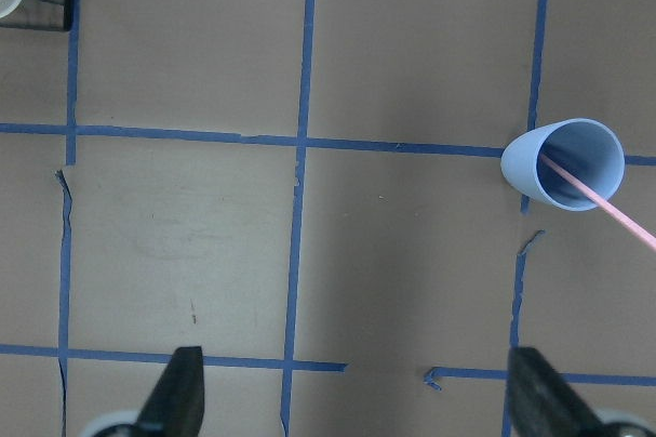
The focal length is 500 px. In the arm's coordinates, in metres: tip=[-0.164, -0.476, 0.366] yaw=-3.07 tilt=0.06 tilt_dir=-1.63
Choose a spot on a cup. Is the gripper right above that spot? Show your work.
Cup: pixel (583, 145)
Where the gripper would land: (322, 217)
Gap right in the picture ≈ 0.243 m
Gap up in the picture ≈ 0.072 m
Picture right, in the arm's axes = (cos(yaw), sin(yaw)) = (cos(-3.07), sin(-3.07)) = (-0.997, -0.072)
Picture up, in the arm's axes = (-sin(yaw), cos(yaw)) = (0.072, -0.997)
Move = gap right × picture right + gap up × picture up = 0.243 × (-0.997, -0.072) + 0.072 × (0.072, -0.997) = (-0.237, -0.089) m
Goal = tip + move = (-0.164, -0.476) + (-0.237, -0.089) = (-0.401, -0.565) m
Length of the move = √((-0.237)² + (-0.089)²) = 0.253 m
Lined up (within 0.02 m)? 0.253 ≥ 0.02, so no
